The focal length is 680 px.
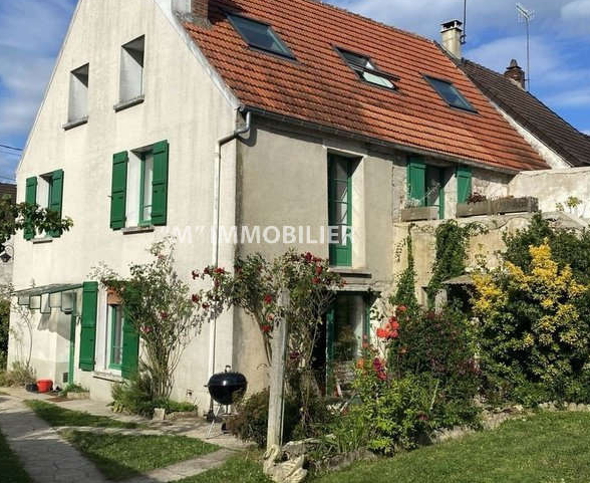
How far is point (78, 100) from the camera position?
16020mm

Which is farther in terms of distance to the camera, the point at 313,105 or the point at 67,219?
the point at 313,105

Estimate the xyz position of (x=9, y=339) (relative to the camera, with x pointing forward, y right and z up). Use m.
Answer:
(17.37, -7.38, -2.54)

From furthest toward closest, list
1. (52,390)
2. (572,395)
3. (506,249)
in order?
(52,390), (506,249), (572,395)

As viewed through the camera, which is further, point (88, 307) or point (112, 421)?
point (88, 307)

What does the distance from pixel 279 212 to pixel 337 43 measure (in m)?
6.15

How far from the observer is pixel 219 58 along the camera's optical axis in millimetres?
12190

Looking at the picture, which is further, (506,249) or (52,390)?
(52,390)

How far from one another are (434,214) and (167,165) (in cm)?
535

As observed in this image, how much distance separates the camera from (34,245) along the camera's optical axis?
1664 cm

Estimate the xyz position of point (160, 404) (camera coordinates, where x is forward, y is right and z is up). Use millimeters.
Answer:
(11727, -2328, -2802)

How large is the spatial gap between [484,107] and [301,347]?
10.7m

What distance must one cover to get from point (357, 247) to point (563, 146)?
787 cm

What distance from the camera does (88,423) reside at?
11147 millimetres

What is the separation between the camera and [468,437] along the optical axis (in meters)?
9.16

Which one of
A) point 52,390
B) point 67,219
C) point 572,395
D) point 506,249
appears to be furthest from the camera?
point 52,390

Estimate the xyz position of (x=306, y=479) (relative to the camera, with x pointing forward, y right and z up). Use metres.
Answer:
(7.67, 0.12, -2.64)

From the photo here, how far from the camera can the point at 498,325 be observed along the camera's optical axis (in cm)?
1087

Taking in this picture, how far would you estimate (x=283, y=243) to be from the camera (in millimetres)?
11883

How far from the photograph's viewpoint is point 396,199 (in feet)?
46.3

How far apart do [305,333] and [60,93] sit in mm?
9347

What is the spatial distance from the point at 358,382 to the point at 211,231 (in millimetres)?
3952

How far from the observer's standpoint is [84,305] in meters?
14.2
